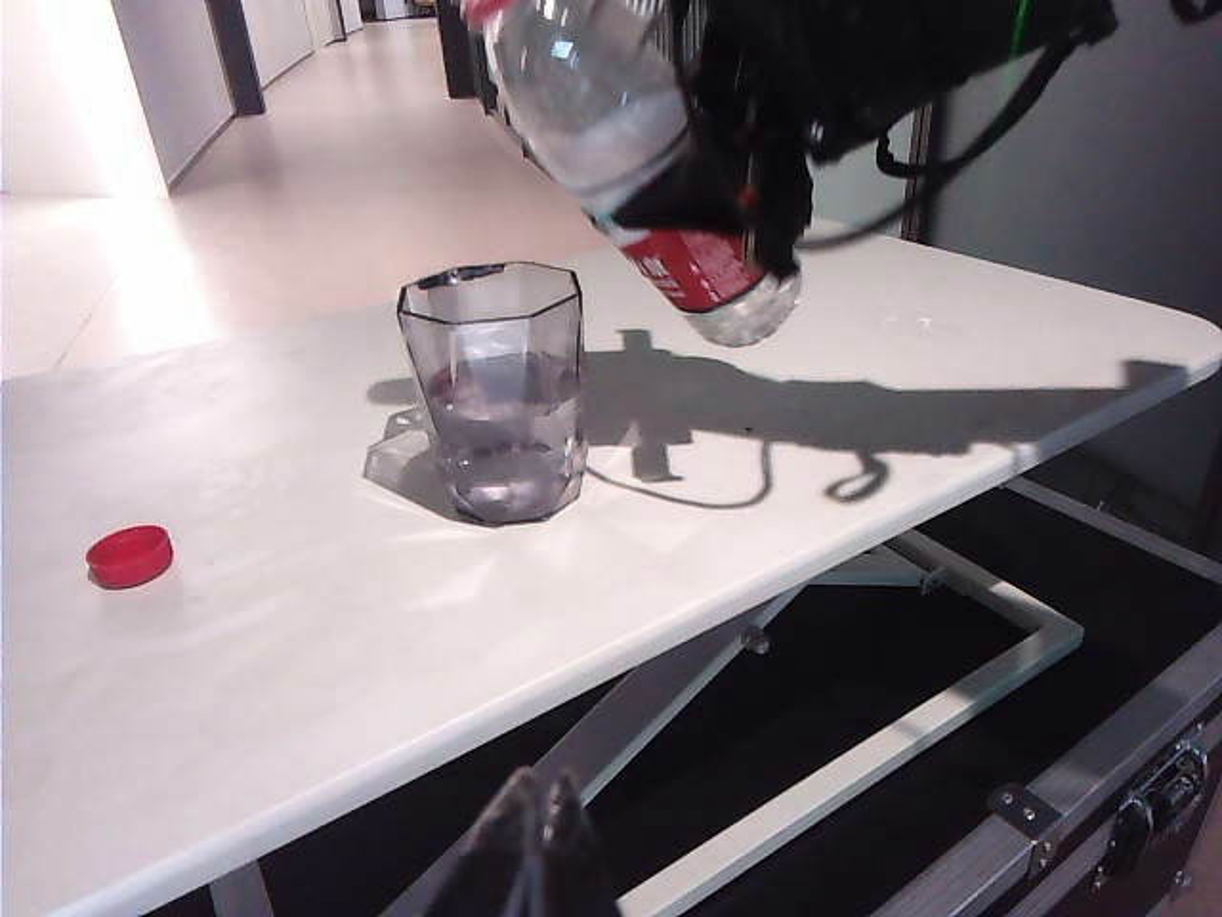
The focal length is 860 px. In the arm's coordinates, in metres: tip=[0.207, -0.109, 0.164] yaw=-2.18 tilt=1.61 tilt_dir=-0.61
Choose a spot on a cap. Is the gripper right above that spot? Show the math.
Cap: at (128, 556)
Spot straight below the gripper: below the image
Gap right in the image ≈ -0.220 m
Gap up in the image ≈ 0.247 m
Image right, in the arm's axes = (cos(yaw), sin(yaw)) = (cos(-2.18), sin(-2.18)) = (-0.572, -0.820)
Image up, in the arm's axes = (-sin(yaw), cos(yaw)) = (0.820, -0.572)
Move = gap right * image right + gap up * image up = -0.220 * (-0.572, -0.820) + 0.247 * (0.820, -0.572) = (0.328, 0.039) m
Goal = tip + move = (0.207, -0.109) + (0.328, 0.039) = (0.535, -0.070) m
Length of the move = sqrt(0.328^2 + 0.039^2) = 0.330 m
Lined up (within 0.02 m)? 0.330 >= 0.02, so no
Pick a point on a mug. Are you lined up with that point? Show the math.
Mug: at (493, 390)
Spot straight below the gripper: below the image
Gap right in the image ≈ -0.057 m
Gap up in the image ≈ 0.275 m
Image right, in the arm's axes = (cos(yaw), sin(yaw)) = (cos(-2.18), sin(-2.18)) = (-0.572, -0.820)
Image up, in the arm's axes = (-sin(yaw), cos(yaw)) = (0.820, -0.572)
Move = gap right * image right + gap up * image up = -0.057 * (-0.572, -0.820) + 0.275 * (0.820, -0.572) = (0.258, -0.111) m
Goal = tip + move = (0.207, -0.109) + (0.258, -0.111) = (0.465, -0.220) m
Length of the move = sqrt(0.258^2 + (-0.111)^2) = 0.281 m
Lined up (within 0.02 m)? 0.281 >= 0.02, so no
